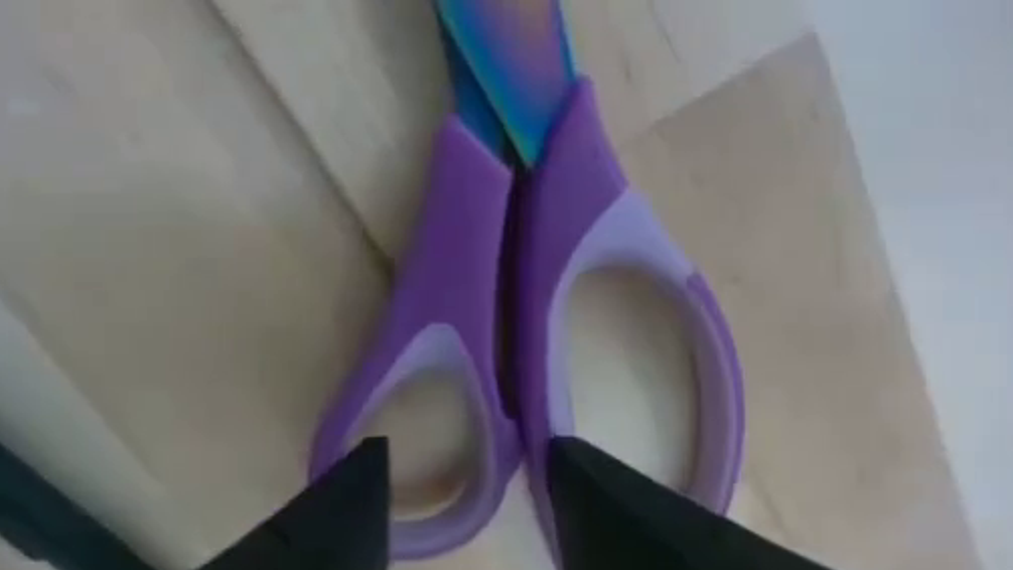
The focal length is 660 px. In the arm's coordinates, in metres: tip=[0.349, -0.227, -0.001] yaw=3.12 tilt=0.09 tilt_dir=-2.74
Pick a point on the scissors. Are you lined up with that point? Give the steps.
Scissors: at (518, 341)
Spot straight below the gripper: (489, 474)
Error right in the image ≈ 0.003 m
Error up in the image ≈ 0.024 m
Image right, in the arm's axes = (cos(yaw), sin(yaw)) = (cos(3.12), sin(3.12)) = (-1.000, 0.022)
Image up, in the arm's axes = (-sin(yaw), cos(yaw)) = (-0.022, -1.000)
Move = error right × image right + error up × image up = 0.003 × (-1.000, 0.022) + 0.024 × (-0.022, -1.000) = (-0.004, -0.024) m
Goal = tip + move = (0.349, -0.227) + (-0.004, -0.024) = (0.345, -0.251) m
Length of the move = √((-0.004)² + (-0.024)²) = 0.024 m
Lined up (within 0.02 m)? 0.024 ≥ 0.02, so no
